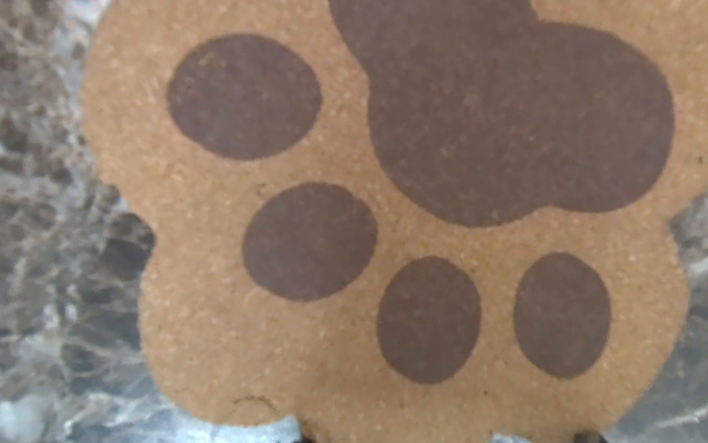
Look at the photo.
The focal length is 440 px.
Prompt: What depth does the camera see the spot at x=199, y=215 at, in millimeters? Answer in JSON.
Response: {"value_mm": 84}

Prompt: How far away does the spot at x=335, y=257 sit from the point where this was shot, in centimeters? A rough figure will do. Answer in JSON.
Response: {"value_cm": 8}

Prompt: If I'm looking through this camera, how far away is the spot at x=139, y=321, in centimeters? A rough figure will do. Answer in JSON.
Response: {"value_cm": 10}

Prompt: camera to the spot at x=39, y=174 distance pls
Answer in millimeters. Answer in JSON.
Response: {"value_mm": 96}

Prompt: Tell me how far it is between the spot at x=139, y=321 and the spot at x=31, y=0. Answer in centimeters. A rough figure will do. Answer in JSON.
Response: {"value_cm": 6}

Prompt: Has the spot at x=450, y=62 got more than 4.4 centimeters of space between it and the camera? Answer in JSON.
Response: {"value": true}

